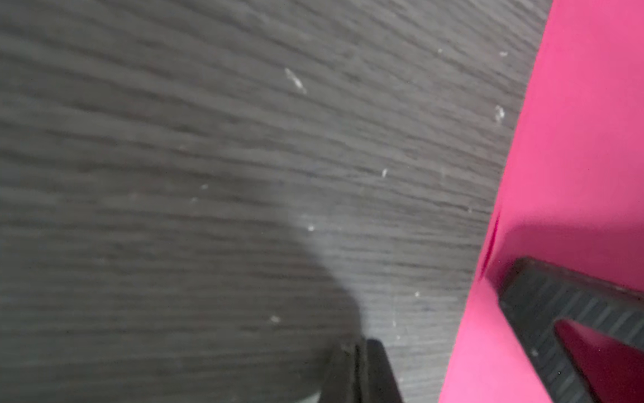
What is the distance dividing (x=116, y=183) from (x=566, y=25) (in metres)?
0.11

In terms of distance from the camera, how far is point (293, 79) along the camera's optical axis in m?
0.07

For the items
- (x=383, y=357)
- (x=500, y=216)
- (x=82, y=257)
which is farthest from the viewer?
(x=500, y=216)

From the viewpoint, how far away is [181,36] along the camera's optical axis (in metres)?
0.06

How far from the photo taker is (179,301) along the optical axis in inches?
2.97

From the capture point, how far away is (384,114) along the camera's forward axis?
81 mm

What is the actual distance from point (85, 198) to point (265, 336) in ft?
0.15

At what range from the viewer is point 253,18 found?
63mm

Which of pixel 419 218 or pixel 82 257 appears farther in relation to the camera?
pixel 419 218

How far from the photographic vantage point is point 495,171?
0.338ft

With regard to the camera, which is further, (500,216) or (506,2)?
(500,216)

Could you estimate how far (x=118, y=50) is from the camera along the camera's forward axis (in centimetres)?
5.7

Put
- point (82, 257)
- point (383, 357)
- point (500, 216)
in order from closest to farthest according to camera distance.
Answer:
1. point (82, 257)
2. point (383, 357)
3. point (500, 216)

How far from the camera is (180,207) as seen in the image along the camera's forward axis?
0.228 ft

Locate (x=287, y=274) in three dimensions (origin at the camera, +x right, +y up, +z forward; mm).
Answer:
(-7, -14, 85)

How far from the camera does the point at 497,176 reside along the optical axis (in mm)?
104

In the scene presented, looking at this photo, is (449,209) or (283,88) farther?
(449,209)

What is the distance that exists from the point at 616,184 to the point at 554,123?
0.111ft

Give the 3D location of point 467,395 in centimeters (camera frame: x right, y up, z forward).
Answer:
(4.9, -5.9, 13.0)

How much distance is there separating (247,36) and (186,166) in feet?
0.08

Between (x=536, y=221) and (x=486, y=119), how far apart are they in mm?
39

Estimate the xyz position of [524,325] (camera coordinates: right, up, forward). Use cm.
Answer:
(5.9, -3.3, 10.9)

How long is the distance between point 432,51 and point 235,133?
0.155ft
